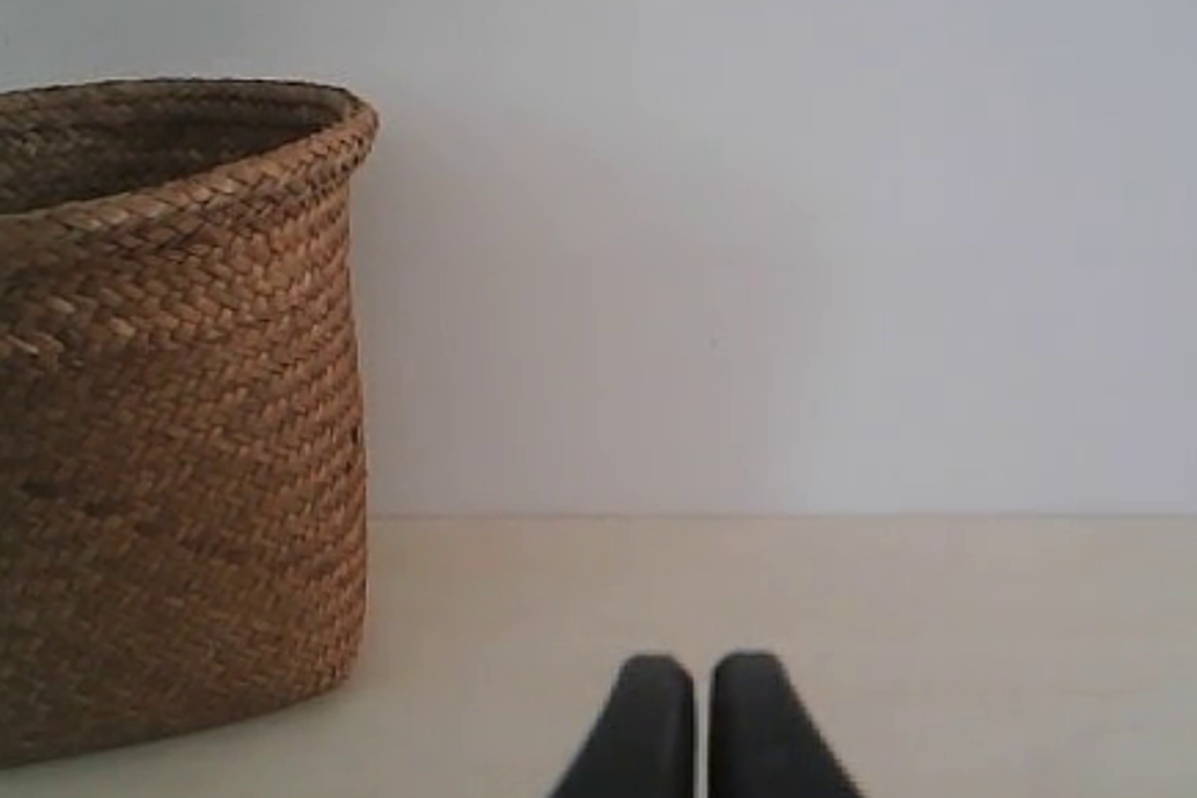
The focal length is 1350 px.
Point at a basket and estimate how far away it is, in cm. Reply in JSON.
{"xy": [103, 400], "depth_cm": 47.6}
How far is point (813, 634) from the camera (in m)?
0.642
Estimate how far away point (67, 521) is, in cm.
49.4
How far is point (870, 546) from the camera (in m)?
0.720
